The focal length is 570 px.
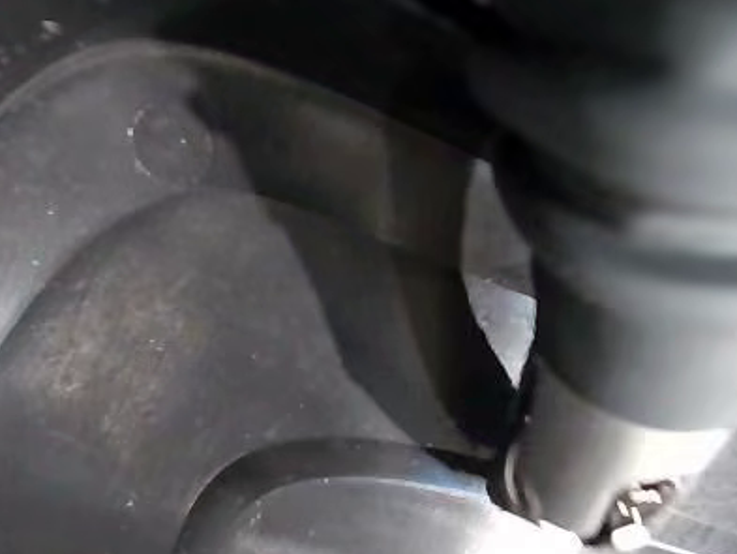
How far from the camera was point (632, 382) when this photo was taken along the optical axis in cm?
6.9

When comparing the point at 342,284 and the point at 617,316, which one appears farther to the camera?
the point at 342,284

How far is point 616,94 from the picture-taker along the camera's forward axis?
2.62 inches

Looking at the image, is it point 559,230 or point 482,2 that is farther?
point 482,2

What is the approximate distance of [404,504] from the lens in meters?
0.101

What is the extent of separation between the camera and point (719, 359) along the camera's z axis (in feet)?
0.203

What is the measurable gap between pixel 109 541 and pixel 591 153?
10.3 centimetres

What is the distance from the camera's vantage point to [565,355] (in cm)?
7.3

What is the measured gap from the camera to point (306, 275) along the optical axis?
0.106m

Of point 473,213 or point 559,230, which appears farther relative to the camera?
point 473,213

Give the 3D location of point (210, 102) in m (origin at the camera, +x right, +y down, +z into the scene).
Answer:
(-0.028, -0.031, 0.104)

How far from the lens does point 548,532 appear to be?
100 mm

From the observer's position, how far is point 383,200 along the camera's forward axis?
10.5 centimetres

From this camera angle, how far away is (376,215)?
10.6 cm

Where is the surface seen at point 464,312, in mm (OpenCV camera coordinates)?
(18, 7, 106)

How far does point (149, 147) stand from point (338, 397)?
0.185 feet

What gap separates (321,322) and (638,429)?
5.6 cm

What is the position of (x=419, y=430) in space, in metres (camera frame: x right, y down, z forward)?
(0.009, 0.028, 0.103)

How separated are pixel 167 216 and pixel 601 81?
0.076 metres

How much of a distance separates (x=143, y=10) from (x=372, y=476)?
0.089m

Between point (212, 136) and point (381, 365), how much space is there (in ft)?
0.170
